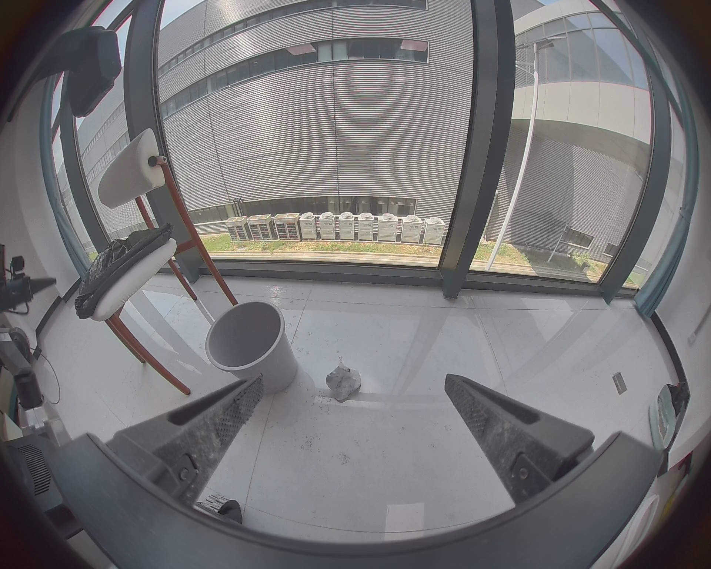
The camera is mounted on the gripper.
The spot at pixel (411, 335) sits 72.5 cm from the camera.
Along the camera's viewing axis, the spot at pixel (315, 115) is 57.3 cm out.
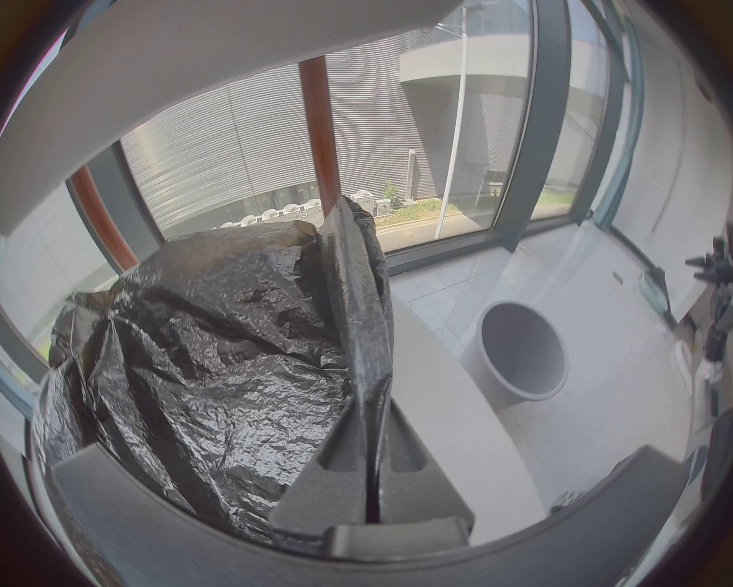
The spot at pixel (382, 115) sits 44.8 cm from the camera.
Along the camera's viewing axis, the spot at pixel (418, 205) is 71.9 cm out.
